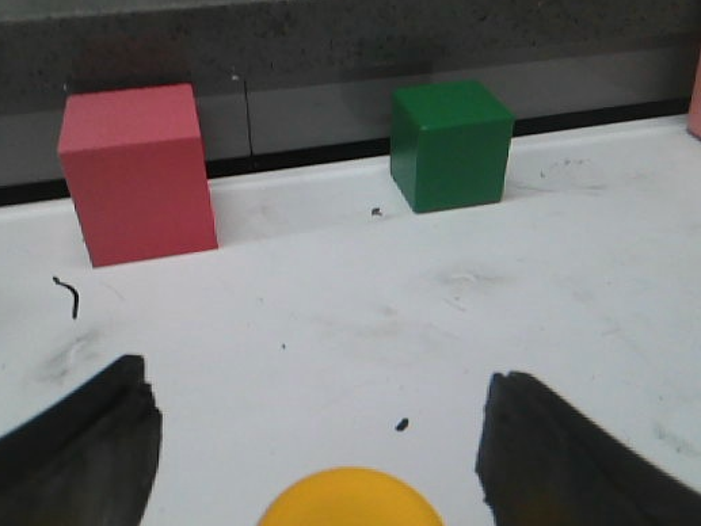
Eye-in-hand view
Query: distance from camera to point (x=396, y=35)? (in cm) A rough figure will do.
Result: 35 cm
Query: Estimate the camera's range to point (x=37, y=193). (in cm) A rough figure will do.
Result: 36 cm
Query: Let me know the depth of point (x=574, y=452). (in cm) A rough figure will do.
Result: 9 cm
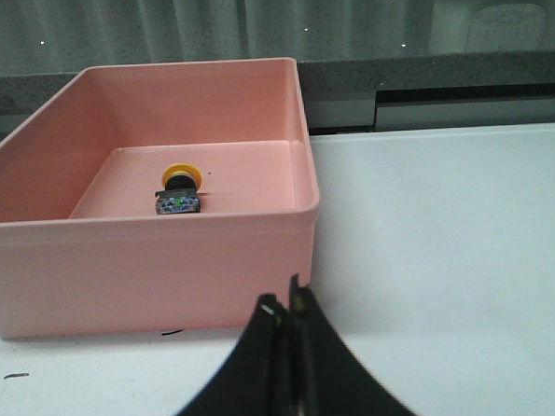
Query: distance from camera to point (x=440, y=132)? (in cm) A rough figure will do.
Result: 58 cm
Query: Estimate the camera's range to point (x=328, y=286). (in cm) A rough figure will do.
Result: 35 cm
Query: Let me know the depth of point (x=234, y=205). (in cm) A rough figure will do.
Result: 46 cm
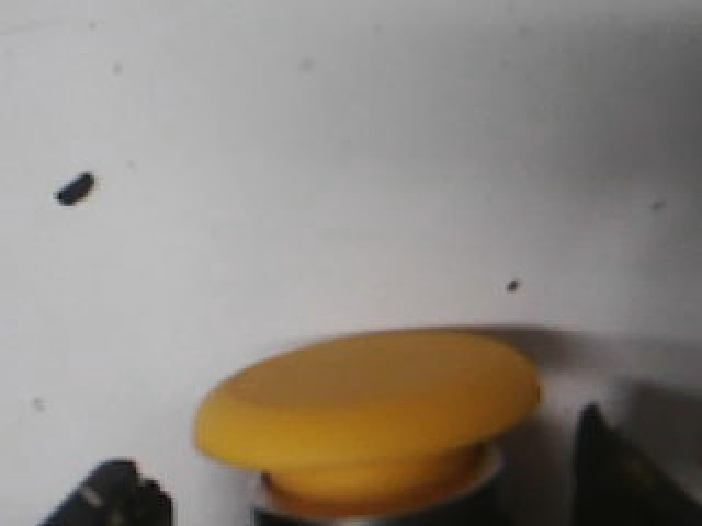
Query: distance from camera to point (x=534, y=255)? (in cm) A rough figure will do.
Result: 13 cm
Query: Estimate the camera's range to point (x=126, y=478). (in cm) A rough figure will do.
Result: 11 cm
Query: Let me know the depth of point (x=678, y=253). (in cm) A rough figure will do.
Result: 13 cm
